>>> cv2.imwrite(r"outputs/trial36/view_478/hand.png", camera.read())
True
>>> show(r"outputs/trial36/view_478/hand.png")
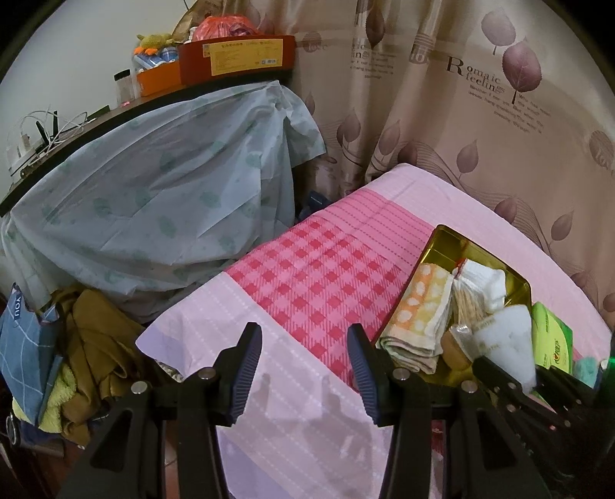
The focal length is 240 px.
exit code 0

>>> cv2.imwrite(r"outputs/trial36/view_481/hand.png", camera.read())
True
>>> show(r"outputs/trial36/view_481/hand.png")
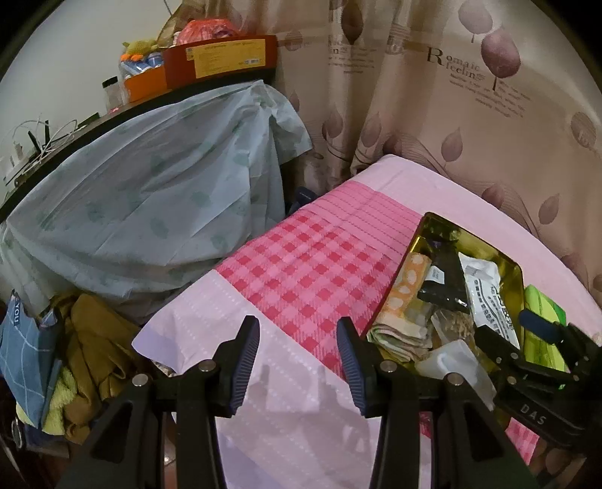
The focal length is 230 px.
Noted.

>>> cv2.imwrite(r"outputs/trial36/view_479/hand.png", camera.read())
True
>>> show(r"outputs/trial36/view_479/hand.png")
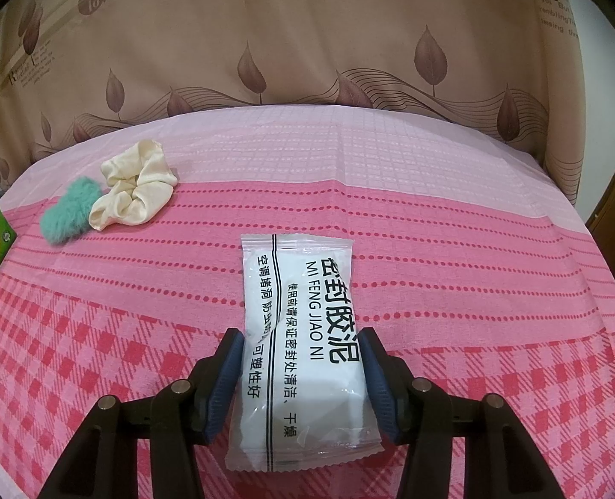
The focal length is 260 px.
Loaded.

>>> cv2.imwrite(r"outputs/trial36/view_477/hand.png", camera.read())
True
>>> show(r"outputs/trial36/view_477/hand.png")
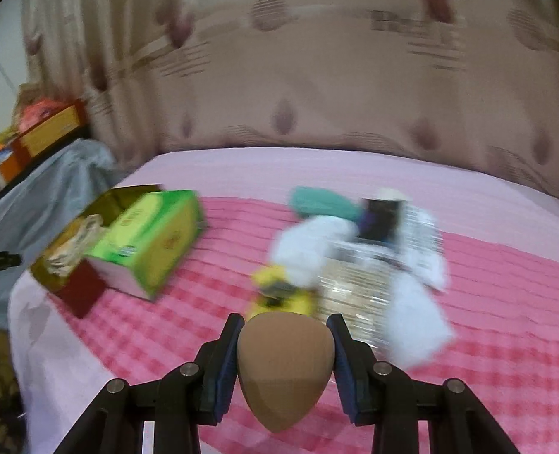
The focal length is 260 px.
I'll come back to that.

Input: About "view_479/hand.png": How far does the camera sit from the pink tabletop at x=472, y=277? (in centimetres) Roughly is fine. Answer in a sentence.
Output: The pink tabletop at x=472, y=277 sits about 14 centimetres away.
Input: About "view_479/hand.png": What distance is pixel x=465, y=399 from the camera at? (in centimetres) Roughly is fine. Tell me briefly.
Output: Estimated at 7 centimetres.
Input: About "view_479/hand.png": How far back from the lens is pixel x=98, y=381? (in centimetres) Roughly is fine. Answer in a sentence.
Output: Its depth is about 9 centimetres.
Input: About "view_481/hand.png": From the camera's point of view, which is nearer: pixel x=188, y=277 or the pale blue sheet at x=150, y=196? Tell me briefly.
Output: Looks like the pale blue sheet at x=150, y=196.
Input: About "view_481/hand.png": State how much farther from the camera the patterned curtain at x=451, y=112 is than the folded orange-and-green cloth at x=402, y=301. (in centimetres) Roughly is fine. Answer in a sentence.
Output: The patterned curtain at x=451, y=112 sits 15 centimetres further back.
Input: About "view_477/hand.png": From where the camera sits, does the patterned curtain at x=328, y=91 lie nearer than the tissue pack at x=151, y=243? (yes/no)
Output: No.
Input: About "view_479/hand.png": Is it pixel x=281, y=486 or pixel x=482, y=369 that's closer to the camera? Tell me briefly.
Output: Looks like pixel x=281, y=486.
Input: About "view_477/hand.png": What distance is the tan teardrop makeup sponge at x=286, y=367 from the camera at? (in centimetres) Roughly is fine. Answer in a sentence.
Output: The tan teardrop makeup sponge at x=286, y=367 sits about 9 centimetres away.
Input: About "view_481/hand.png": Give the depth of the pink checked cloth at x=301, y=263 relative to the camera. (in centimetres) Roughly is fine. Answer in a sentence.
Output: The depth is 28 centimetres.
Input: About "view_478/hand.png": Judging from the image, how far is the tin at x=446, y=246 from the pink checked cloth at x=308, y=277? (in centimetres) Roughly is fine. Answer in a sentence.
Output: It's about 20 centimetres.
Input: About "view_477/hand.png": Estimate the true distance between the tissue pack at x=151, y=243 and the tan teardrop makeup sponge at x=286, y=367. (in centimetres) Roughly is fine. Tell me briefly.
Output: 20 centimetres or so.
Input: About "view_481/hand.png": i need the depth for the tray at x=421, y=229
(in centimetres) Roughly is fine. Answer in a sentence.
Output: I'd estimate 26 centimetres.
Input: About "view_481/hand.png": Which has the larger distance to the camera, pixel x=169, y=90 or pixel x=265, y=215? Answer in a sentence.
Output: The farther one is pixel x=265, y=215.
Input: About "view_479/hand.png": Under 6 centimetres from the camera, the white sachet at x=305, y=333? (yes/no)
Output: No.
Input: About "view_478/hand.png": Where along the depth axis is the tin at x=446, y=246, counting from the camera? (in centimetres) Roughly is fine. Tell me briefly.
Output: 29 centimetres from the camera.
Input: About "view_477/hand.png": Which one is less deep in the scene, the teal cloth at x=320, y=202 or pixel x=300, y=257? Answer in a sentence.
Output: Pixel x=300, y=257 is nearer.
